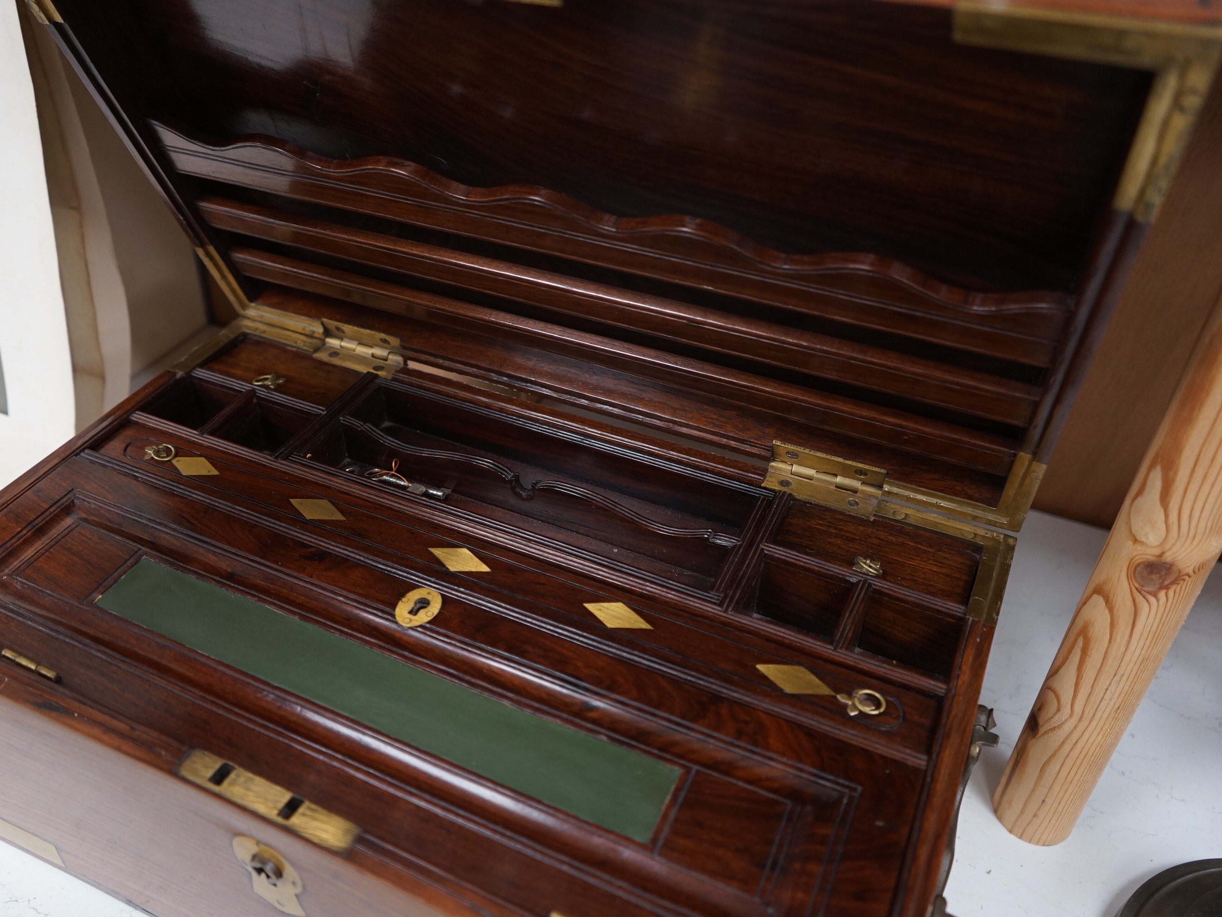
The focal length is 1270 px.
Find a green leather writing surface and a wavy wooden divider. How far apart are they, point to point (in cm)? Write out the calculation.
Green leather writing surface: pixel (403, 699), depth ≈ 49.9 cm
Wavy wooden divider: pixel (643, 248), depth ≈ 51.0 cm
Gap across the image ≈ 20.2 cm
Depth gap = 51.0 − 49.9 = 1.1 cm
Total distance = √(gap across the image² + depth gap²) = √(20.2² + 1.1²) = 20.2 cm
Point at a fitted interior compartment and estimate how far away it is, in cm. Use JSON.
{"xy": [542, 482], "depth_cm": 62.1}
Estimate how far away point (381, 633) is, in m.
0.523
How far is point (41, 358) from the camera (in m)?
0.710
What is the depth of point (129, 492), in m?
0.581
